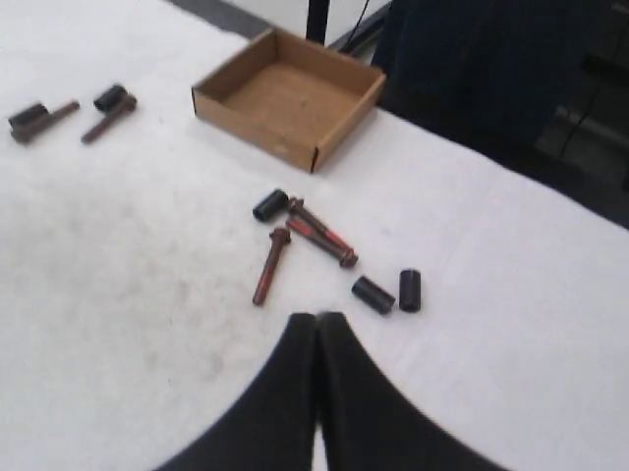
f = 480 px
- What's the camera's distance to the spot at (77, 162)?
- 46.4 cm
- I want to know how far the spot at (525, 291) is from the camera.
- 42.5 cm
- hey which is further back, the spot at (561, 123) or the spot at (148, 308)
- the spot at (561, 123)
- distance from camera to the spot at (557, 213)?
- 48.8 cm
